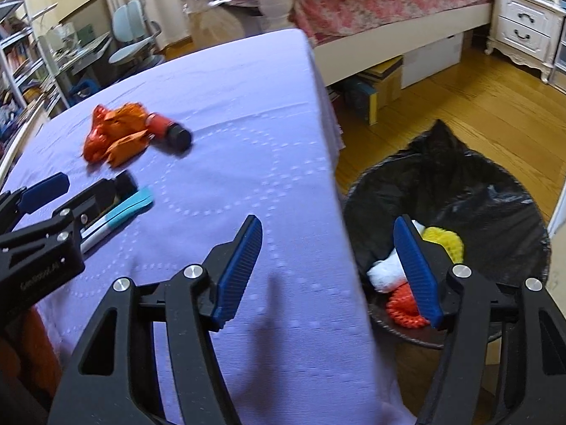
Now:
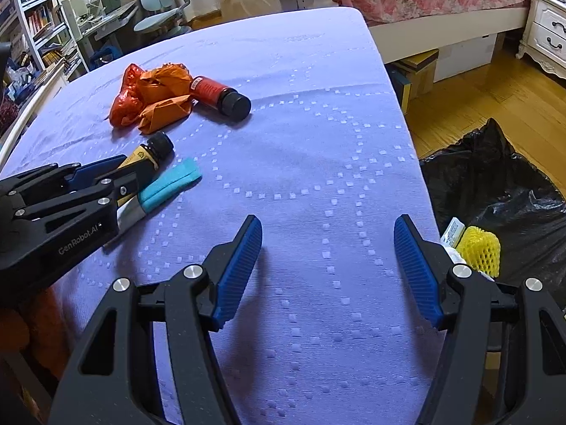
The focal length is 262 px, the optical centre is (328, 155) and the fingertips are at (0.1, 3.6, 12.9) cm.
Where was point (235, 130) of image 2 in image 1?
[180, 159]
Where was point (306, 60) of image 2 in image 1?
[243, 88]
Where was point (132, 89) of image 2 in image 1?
[100, 127]
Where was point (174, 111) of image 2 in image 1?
[134, 146]
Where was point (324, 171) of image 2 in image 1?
[244, 188]
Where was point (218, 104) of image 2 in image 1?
[166, 137]
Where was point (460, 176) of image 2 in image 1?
[413, 179]
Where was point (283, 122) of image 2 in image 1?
[217, 148]
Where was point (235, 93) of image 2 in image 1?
[178, 126]
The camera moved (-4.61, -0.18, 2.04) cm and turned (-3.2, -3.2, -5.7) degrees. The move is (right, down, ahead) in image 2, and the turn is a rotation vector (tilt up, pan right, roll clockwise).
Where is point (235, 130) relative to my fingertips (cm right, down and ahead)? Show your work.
In image 1: (180, 159)
Lens distortion: too large to triangulate
Depth ≈ 18.6 cm
Right of the camera ≈ -6.9 cm
Down from the camera ≈ -1.8 cm
From the fingertips = (right, down, depth) - fingertips = (-6.9, -1.8, 18.6) - (0.1, 3.6, 12.9) = (-7.0, -5.4, 5.7) cm
Between the fingers? no
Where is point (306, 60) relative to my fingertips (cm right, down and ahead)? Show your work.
In image 1: (243, 88)
Lens distortion: too large to triangulate
Depth ≈ 24.9 cm
Right of the camera ≈ -2.2 cm
Down from the camera ≈ -9.5 cm
From the fingertips = (right, down, depth) - fingertips = (-2.2, -9.5, 24.9) - (0.1, 3.6, 12.9) = (-2.3, -13.1, 12.0) cm
Between the fingers? no
